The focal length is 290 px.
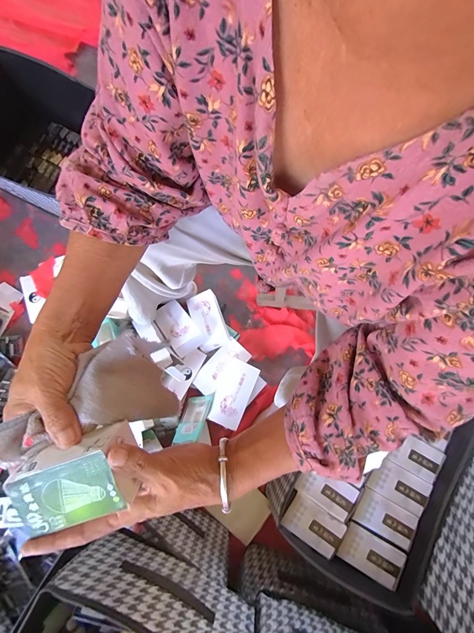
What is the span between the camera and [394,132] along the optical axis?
140 millimetres

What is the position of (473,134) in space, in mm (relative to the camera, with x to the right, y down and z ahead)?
(95, -73, 118)

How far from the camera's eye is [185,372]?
0.69 metres

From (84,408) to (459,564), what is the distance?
64.1 cm

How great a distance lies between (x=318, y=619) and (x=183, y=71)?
78.2 centimetres

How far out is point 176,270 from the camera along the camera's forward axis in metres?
0.50

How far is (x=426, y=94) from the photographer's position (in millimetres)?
122

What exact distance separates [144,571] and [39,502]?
0.34m

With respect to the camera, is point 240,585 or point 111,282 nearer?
point 111,282

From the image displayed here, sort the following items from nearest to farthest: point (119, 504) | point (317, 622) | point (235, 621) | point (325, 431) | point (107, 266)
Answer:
point (119, 504) < point (325, 431) < point (107, 266) < point (235, 621) < point (317, 622)

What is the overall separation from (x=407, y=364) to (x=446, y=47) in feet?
0.61

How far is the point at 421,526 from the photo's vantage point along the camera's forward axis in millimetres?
577

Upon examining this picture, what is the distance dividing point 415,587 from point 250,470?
1.763 feet

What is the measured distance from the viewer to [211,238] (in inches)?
16.11

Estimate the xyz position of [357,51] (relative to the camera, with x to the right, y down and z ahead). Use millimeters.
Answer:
(51, -113, 125)

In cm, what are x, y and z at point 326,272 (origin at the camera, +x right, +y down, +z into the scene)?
(7.2, -3.5, 23.7)

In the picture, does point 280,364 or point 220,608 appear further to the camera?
point 280,364

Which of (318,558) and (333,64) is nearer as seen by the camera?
(333,64)

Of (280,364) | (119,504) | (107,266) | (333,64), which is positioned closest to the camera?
(333,64)

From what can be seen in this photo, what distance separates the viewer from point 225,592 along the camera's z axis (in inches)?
19.25

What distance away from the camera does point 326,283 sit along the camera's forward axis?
255mm

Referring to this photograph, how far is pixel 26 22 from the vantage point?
100.0 cm

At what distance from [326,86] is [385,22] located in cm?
3.7
